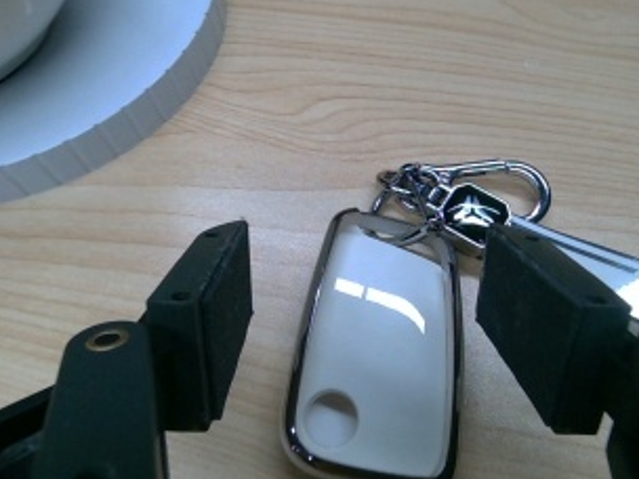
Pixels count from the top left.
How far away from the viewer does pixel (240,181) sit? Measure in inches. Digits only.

5.9

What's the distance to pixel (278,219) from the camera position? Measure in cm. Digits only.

14.2

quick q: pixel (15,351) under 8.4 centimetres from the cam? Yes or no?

no

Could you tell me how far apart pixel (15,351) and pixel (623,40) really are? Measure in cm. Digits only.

23.2

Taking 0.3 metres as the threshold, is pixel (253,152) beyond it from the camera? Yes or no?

no

